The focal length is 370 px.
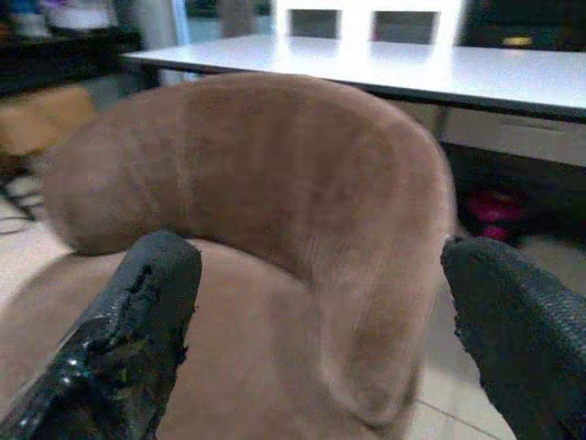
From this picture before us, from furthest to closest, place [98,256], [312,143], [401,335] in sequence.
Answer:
[98,256] → [312,143] → [401,335]

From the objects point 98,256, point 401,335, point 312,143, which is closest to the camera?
point 401,335

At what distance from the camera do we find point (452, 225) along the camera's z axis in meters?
0.51

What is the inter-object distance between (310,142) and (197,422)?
493 mm

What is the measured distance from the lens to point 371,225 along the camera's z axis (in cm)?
51.9

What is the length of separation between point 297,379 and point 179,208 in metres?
0.48

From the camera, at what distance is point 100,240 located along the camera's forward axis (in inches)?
33.07

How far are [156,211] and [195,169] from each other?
0.465 feet

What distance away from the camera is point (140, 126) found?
829mm

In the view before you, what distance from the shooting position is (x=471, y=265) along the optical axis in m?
0.09

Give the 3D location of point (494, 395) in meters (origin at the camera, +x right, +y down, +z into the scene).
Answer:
(0.045, 0.040, 0.083)

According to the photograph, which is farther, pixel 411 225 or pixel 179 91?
pixel 179 91

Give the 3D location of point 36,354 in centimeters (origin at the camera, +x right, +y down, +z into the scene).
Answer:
(-42.0, 22.4, 60.2)

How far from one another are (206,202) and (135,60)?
0.58 meters

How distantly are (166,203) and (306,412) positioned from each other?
1.815 feet

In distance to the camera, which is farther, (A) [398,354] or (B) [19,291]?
(B) [19,291]

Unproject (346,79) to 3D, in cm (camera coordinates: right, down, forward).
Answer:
(11.5, -30.1, 81.1)

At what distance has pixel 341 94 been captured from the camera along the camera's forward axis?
0.71 metres

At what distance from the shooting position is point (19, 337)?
25.08 inches

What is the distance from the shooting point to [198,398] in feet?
1.75

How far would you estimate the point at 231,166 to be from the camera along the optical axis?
0.80m

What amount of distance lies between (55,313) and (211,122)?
1.579 ft

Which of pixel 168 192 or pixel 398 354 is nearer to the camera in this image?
pixel 398 354
